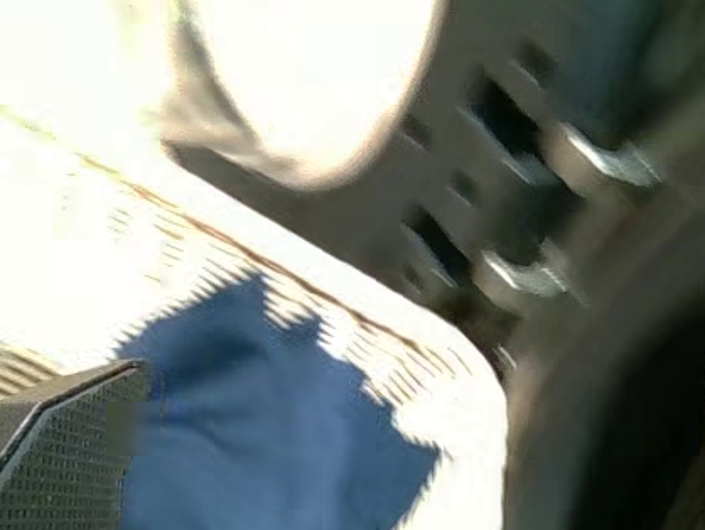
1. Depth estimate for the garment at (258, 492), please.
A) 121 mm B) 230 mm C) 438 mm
B) 230 mm
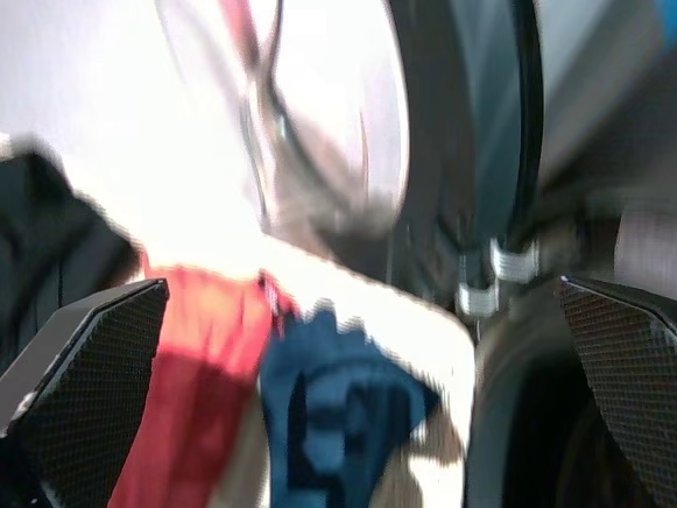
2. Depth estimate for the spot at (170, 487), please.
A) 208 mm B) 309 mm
B) 309 mm
